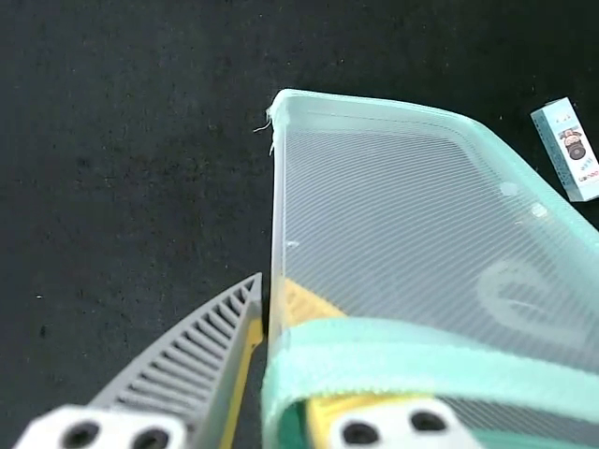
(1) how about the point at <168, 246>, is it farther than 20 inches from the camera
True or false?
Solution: false
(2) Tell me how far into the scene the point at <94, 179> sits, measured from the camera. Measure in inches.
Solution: Depth: 11.6 inches.
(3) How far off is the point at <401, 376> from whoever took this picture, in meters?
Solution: I'd estimate 0.085 meters.
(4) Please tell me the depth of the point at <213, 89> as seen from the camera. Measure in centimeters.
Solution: 28.5 centimeters.
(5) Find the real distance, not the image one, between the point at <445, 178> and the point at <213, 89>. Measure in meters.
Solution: Estimated: 0.159 meters.
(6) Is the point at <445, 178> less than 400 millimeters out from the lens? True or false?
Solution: true
